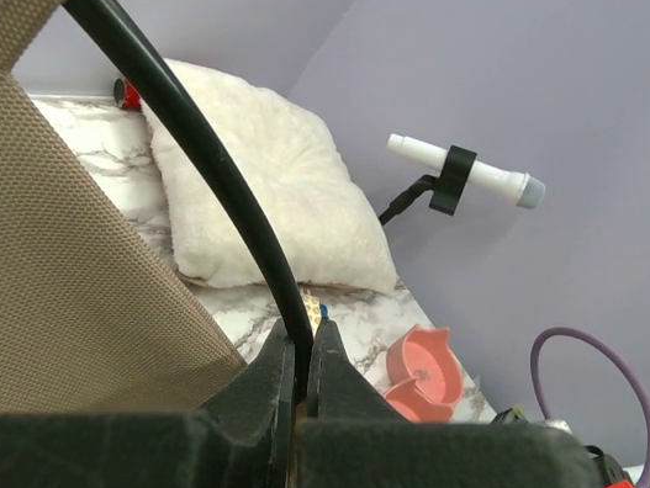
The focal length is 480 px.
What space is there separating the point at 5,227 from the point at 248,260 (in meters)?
0.450

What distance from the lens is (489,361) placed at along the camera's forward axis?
2.797 feet

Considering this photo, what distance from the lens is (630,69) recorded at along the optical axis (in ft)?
2.134

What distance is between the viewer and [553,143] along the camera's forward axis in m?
0.724

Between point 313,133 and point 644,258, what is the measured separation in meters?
0.525

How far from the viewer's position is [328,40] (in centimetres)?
92.1

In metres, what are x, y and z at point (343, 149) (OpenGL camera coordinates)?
(0.036, 0.182, -0.950)

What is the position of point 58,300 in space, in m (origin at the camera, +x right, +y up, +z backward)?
(-0.062, -0.013, -0.113)

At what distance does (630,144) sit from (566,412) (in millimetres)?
440

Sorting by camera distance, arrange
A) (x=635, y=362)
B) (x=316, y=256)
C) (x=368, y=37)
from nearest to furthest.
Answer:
(x=316, y=256) < (x=635, y=362) < (x=368, y=37)

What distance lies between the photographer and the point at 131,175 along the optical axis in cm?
63.6

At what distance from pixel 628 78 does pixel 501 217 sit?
0.257m

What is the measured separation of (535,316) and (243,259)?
0.514 meters

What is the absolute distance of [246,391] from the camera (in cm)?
8.9

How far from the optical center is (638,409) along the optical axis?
0.725m

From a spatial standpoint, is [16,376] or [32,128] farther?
[16,376]

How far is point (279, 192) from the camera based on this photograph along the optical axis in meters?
0.609

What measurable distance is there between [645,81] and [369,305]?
1.617 ft

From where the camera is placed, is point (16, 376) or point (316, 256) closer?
point (16, 376)

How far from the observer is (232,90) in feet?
2.262

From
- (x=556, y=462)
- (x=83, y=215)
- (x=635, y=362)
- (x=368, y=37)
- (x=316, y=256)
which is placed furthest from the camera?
(x=368, y=37)

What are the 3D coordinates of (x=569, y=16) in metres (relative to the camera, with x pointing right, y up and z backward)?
(0.341, 0.317, -0.683)

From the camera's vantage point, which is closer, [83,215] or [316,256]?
[83,215]
